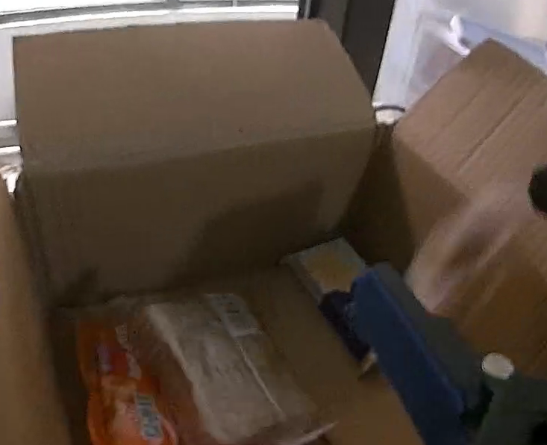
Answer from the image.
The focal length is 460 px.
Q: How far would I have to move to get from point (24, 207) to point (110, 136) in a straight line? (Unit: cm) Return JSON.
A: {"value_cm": 6.8}
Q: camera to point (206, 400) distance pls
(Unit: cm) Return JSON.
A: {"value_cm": 24.0}
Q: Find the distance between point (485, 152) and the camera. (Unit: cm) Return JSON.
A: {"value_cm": 29.3}
